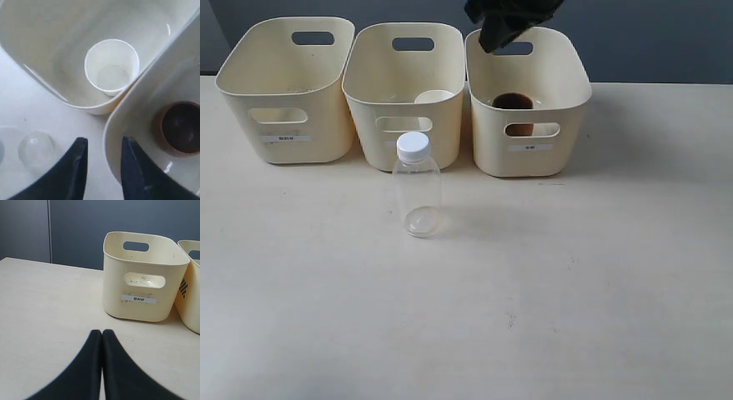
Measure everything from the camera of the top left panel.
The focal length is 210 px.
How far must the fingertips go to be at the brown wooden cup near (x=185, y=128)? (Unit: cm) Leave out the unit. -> 24.1
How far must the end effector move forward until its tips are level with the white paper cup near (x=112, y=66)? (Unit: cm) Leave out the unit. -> 25.8
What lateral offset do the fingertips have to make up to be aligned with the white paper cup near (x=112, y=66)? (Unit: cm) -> right 1.4
